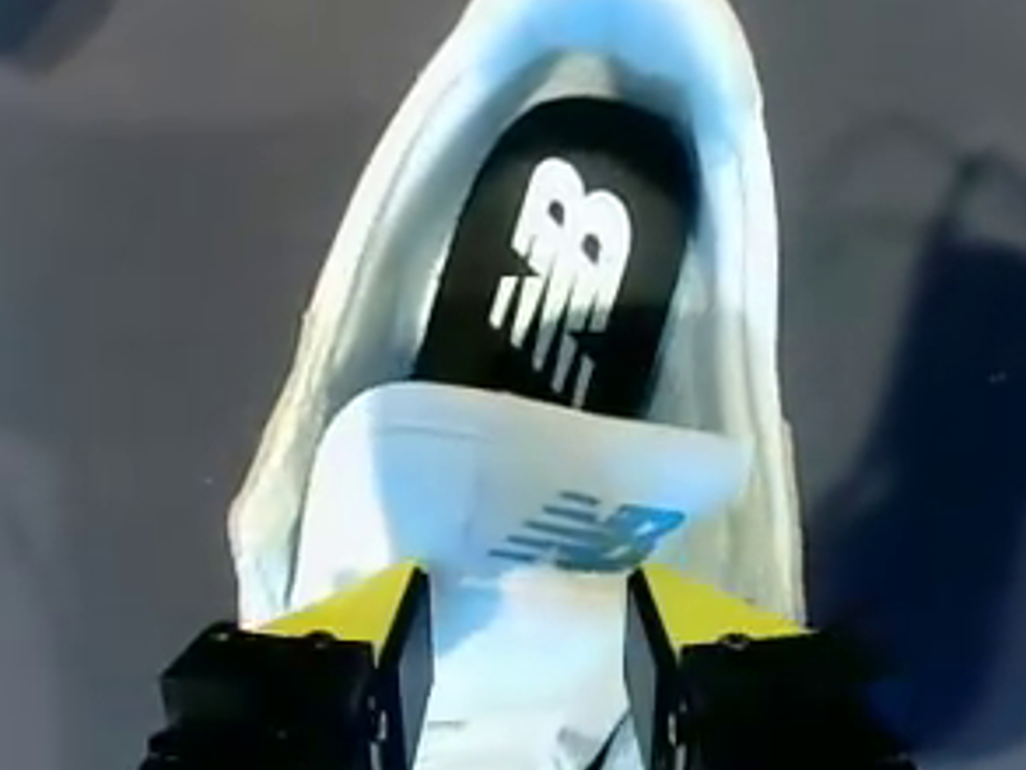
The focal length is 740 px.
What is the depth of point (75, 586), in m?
0.208
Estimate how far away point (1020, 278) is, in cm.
22.2
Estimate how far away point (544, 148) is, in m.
0.145
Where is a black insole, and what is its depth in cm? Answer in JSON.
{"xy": [541, 327], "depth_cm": 15.0}
